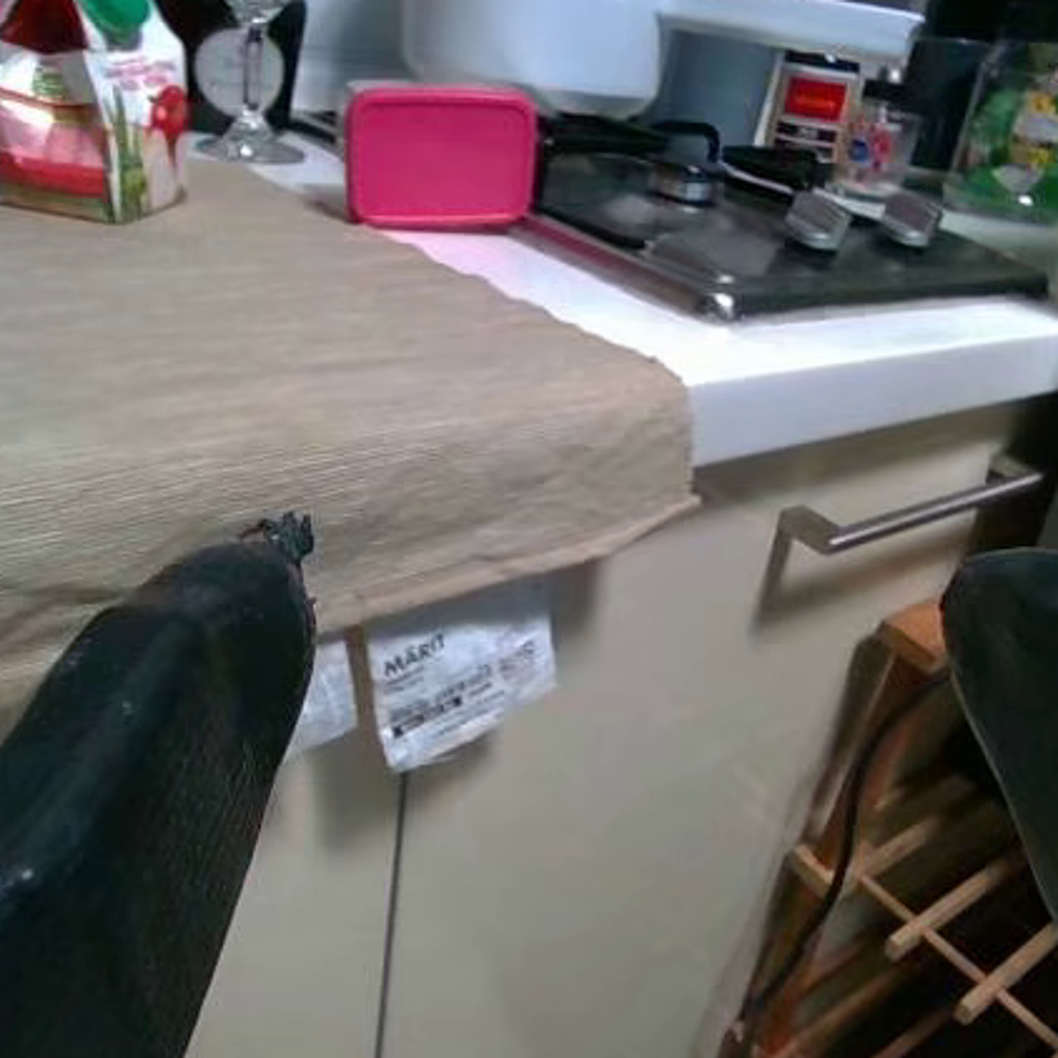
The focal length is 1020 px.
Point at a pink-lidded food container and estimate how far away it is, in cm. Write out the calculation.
Pixel: (434, 156)
Edges: (343, 153), (531, 160)
Apparent size = √((531 − 343)² + (160 − 153)²) = 188 px
Real size ≈ 9.5 cm
Distance from the camera = focal length × real size ÷ apparent size = 1020 × 9.5 ÷ 188 = 51.5 cm
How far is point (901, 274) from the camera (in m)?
0.52
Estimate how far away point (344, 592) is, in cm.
29.1
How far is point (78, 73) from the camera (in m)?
0.41
